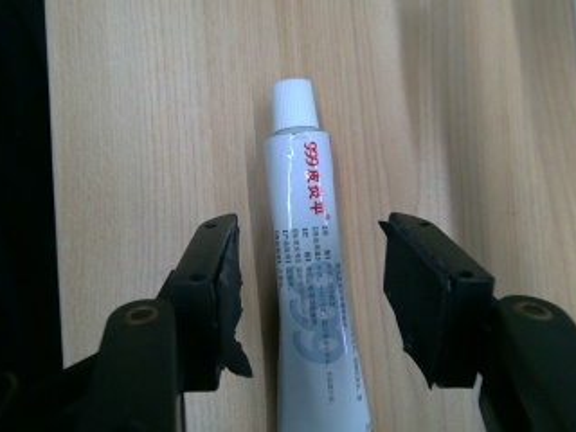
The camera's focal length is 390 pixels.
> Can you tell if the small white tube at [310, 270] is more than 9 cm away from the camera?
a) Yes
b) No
a)
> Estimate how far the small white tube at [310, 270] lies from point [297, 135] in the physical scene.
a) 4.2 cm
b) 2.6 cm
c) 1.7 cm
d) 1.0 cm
a)
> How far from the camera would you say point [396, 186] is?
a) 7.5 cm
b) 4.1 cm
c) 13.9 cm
c)
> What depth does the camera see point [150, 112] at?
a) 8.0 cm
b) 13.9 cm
b)
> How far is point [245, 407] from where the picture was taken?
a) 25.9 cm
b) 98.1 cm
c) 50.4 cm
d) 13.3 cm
d)
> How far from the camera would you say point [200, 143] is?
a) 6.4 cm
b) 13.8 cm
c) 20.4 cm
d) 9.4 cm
b)
